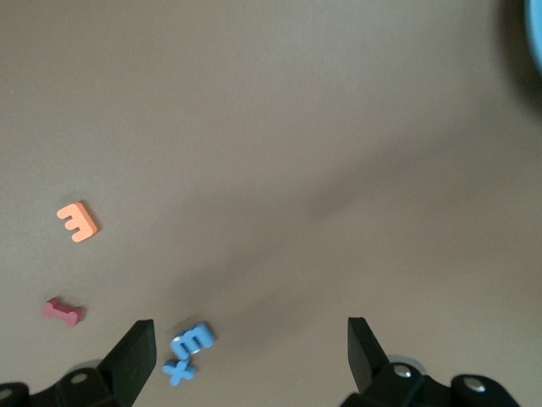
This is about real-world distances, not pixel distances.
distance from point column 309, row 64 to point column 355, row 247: 15.5 centimetres
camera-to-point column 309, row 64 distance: 25.2 centimetres
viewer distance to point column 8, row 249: 29.3 centimetres
